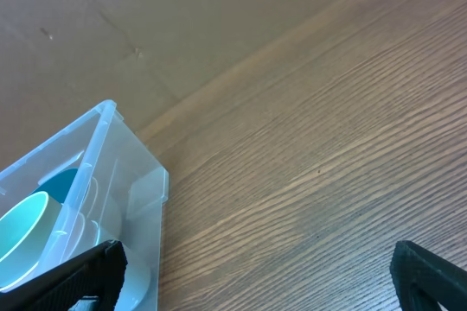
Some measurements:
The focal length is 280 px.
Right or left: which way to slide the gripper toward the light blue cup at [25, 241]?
left
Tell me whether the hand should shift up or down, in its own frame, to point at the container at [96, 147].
down
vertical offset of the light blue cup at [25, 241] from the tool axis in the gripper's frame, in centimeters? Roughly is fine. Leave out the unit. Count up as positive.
-7
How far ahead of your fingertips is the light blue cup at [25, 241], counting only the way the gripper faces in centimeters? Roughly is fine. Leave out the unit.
9
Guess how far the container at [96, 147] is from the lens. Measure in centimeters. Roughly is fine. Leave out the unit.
28
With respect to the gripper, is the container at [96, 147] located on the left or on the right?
left
